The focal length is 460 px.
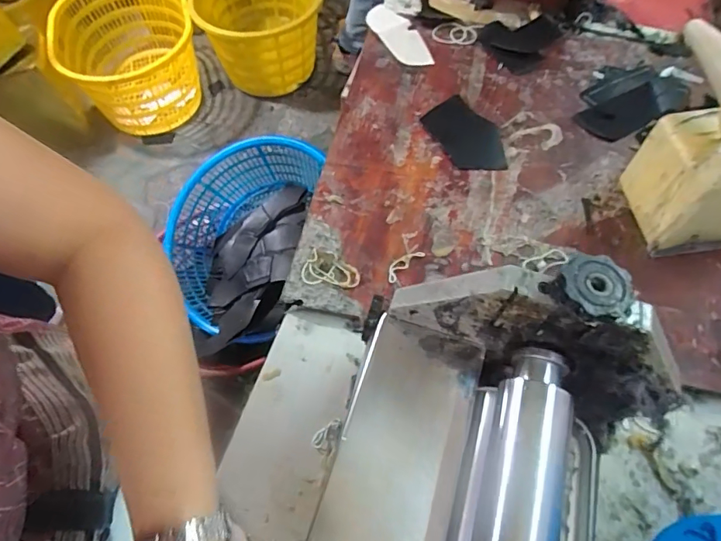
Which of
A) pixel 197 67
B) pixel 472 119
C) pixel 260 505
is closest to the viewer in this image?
pixel 260 505

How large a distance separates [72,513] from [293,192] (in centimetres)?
115.3

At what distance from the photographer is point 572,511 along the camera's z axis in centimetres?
35.0

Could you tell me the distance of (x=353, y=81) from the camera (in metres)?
0.73

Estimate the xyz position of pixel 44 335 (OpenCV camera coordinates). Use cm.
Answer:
(-27.8, 5.7, 40.6)

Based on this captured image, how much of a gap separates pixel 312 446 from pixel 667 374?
33.1cm

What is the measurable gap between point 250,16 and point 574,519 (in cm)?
244.3

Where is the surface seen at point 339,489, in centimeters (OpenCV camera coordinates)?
(-1.5, 15.2, 32.0)

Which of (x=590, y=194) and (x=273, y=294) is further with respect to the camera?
(x=273, y=294)

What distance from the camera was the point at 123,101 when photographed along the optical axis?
1722mm

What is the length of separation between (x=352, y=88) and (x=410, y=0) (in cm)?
27.1

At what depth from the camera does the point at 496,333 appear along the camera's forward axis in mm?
330

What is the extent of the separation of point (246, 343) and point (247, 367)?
0.06 metres

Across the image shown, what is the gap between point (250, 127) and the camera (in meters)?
1.88

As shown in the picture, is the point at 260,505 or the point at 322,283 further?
the point at 322,283

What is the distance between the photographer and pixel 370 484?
323mm

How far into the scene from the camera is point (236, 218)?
4.752 feet

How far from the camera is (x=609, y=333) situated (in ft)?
0.96

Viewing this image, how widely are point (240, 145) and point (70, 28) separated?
4.389 feet

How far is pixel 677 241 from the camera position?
0.55 metres

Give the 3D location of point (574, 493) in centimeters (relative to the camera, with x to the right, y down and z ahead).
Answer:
(16.4, 17.1, 35.5)

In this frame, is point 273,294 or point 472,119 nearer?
point 472,119

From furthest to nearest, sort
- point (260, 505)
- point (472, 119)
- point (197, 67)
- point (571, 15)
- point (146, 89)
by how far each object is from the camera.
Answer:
point (197, 67) > point (146, 89) > point (571, 15) > point (472, 119) > point (260, 505)
